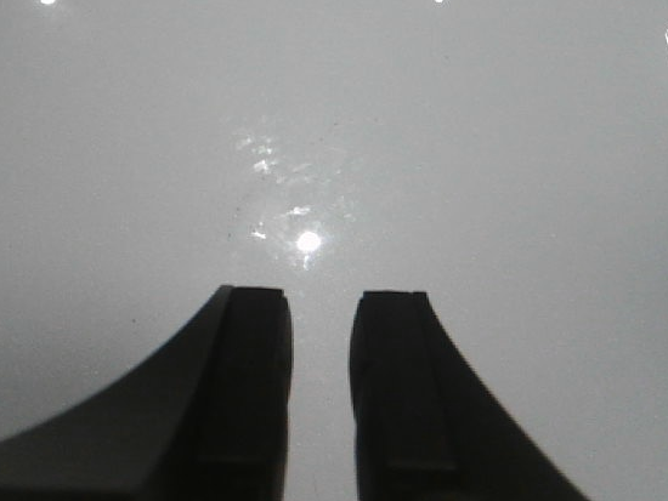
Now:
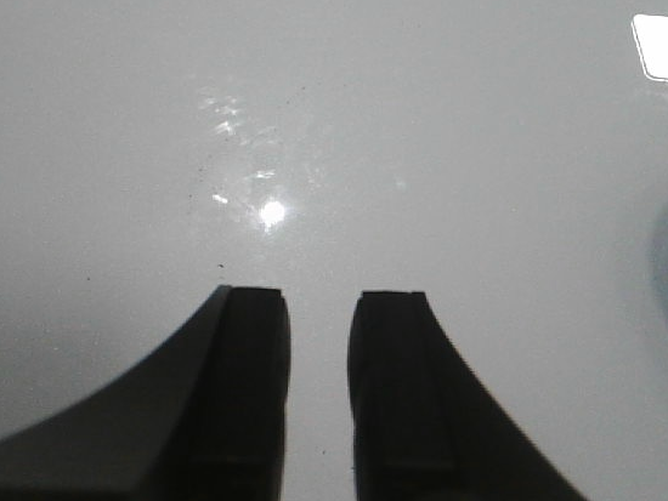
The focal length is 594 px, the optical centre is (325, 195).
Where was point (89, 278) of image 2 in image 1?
[135, 321]
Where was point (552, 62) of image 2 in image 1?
[585, 81]
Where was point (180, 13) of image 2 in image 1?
[213, 58]
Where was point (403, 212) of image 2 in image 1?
[441, 242]
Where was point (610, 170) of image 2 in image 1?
[653, 189]
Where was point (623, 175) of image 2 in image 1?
[667, 193]
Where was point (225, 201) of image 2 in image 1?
[263, 238]
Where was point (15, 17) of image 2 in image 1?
[59, 72]
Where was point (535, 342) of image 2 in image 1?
[584, 371]
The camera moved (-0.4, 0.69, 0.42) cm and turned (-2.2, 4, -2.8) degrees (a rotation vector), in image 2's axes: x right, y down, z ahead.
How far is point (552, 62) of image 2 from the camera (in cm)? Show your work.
Same point in image 1: (585, 81)
Lens distortion: small
Corrected for the turn = (585, 81) rotated by (2.2, -4, 2.8) degrees = (544, 72)
Parallax in y = 72 - 62 = 10 px
Pixels from centre = 72 - 195 = -123 px
Depth = (focal length * move down - pixels from centre * move ahead) / parallax = (594 * 0.69 - (-123) * 0.42) / 10 = (409.86 - (-51.66)) / 10 = 461.52 / 10 = 46.2 cm
